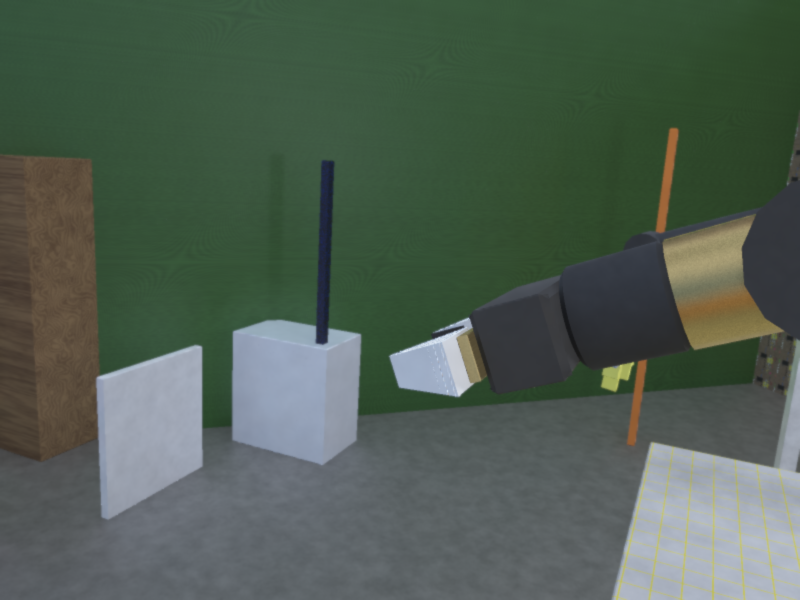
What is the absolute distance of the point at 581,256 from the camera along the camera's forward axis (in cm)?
362.3

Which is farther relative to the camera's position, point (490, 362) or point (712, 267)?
point (490, 362)

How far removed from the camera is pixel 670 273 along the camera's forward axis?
0.984ft

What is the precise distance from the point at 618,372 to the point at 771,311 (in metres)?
0.804

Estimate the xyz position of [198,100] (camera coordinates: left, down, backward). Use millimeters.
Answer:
(839, -830, -2803)

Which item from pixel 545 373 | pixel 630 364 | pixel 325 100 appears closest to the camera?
pixel 545 373

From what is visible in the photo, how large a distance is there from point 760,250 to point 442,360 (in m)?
0.142

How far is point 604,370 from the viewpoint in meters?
1.063

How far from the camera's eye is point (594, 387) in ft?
12.612

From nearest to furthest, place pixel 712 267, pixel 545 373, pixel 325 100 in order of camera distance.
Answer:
1. pixel 712 267
2. pixel 545 373
3. pixel 325 100

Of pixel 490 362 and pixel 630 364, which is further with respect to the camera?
pixel 630 364

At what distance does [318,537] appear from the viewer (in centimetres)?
228.2

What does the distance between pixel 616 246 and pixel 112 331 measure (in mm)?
2582

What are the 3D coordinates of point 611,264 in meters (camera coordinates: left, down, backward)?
(-0.100, -0.017, -0.319)

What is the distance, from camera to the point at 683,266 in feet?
0.978

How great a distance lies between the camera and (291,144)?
2971 millimetres

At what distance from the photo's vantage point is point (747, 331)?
11.66 inches

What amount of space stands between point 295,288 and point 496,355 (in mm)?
2846

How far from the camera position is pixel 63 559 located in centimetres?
208.3

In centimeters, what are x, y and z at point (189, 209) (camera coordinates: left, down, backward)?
(90.1, -38.7, -288.3)

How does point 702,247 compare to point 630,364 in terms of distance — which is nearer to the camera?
point 702,247

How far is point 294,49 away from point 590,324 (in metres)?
2.847

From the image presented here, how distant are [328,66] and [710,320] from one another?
288.8cm
